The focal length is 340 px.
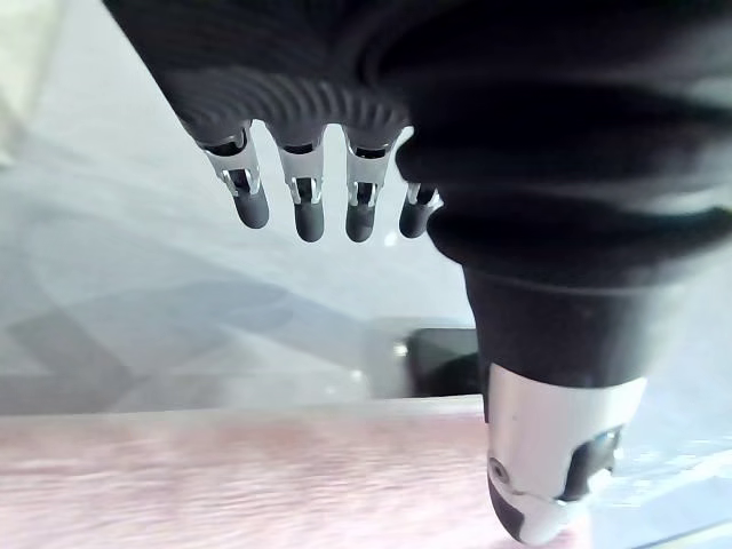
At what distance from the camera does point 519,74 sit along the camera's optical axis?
0.045 meters

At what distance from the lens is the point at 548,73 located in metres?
0.044

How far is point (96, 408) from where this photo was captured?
0.127 meters

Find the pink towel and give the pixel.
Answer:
[253,469]

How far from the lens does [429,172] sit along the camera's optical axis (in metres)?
0.062

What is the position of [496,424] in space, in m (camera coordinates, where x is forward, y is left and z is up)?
(0.085, -0.030, -0.034)

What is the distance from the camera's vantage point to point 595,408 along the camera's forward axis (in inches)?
2.62

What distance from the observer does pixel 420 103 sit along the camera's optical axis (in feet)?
0.183

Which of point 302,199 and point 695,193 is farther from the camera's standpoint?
point 302,199

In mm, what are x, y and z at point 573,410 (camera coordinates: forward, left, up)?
(68, -39, -24)

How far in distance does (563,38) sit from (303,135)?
0.072 metres

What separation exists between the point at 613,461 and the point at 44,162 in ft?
0.772

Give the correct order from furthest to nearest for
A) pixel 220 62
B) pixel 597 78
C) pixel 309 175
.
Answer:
pixel 309 175 → pixel 220 62 → pixel 597 78

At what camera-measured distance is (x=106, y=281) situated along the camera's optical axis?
5.61 inches

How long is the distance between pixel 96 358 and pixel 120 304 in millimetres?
22

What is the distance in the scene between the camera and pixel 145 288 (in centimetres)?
14.5

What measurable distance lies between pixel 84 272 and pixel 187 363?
0.057 meters

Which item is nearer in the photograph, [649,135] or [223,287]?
[649,135]
